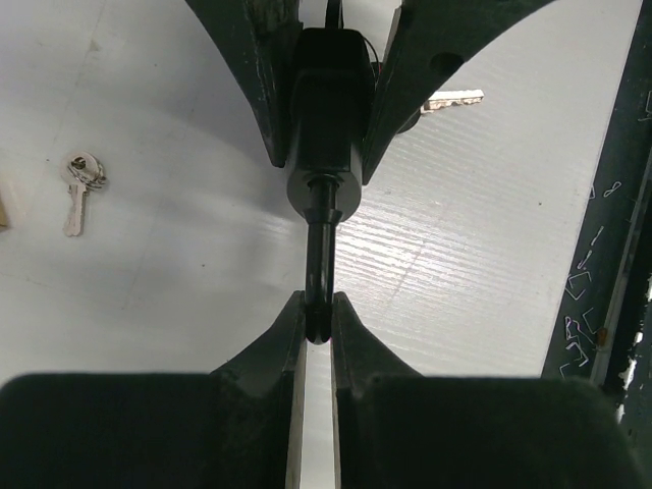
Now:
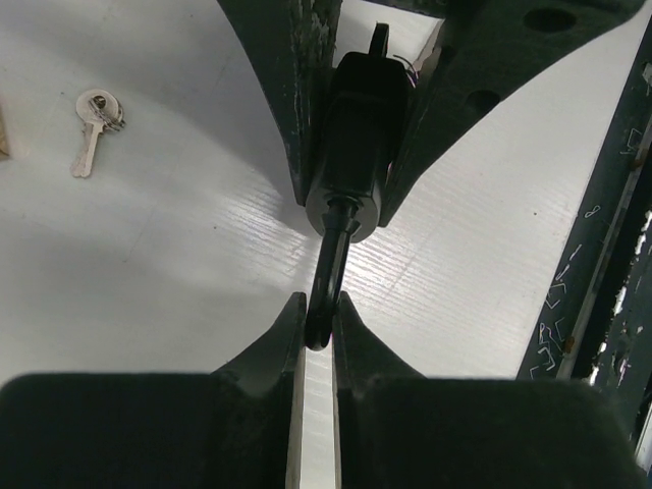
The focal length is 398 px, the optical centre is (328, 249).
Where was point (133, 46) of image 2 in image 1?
[105, 104]
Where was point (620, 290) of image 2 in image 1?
[651, 274]
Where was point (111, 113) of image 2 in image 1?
[92, 172]
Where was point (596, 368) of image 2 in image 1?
[633, 361]
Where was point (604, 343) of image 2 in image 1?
[640, 333]
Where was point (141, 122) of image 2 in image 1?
[121, 175]
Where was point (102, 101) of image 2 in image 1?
[82, 162]
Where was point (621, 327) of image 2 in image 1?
out of view
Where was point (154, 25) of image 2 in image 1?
[121, 81]
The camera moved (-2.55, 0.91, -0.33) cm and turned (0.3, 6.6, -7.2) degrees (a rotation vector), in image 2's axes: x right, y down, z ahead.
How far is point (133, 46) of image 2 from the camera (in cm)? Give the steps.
In image 1: (105, 104)
Lens distortion: small
With the camera's turn undone = (105, 104) rotated by (-0.3, -6.6, 7.2) degrees = (63, 64)
Shift in x = 63 - 133 = -70 px
Pixels from centre = 63 - 328 = -265 px
Depth = (focal length * move right - pixels from centre * move ahead) / shift = (398 * (-2.55) - (-265) * (-0.33)) / (-70) = (-1014.9 - 87.45) / (-70) = -1102.35 / (-70) = 15.7 cm
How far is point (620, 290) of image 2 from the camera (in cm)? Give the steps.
In image 1: (651, 274)
Lens distortion: small
With the camera's turn undone = (651, 274) rotated by (-0.3, -6.6, 7.2) degrees = (576, 308)
Shift in x = 576 - 620 = -44 px
Pixels from centre = 576 - 328 = 248 px
Depth = (focal length * move right - pixels from centre * move ahead) / shift = (398 * (-2.55) - 248 * (-0.33)) / (-44) = (-1014.9 - (-81.84)) / (-44) = -933.06 / (-44) = 21.2 cm
